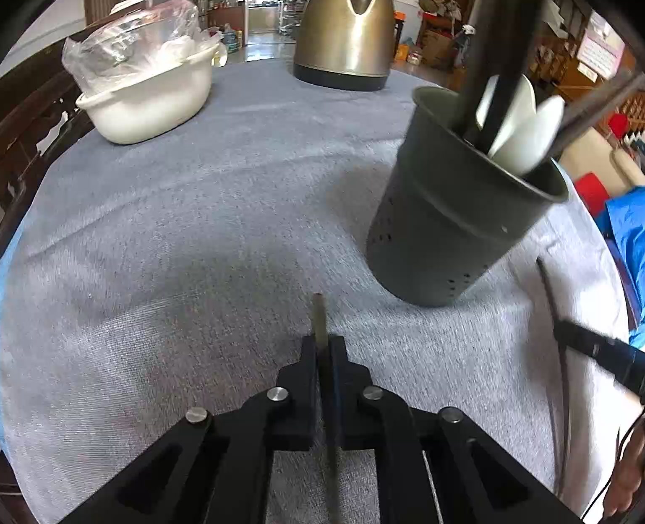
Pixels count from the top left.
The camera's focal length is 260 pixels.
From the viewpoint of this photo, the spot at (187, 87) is 19.8 centimetres away.
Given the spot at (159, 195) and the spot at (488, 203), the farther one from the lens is the spot at (159, 195).
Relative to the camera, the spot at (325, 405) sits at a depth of 10.6 centimetres.
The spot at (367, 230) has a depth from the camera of 16.6 centimetres.
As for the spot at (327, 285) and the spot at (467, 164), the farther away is the spot at (327, 285).
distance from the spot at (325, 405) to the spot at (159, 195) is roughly 18.4 centimetres
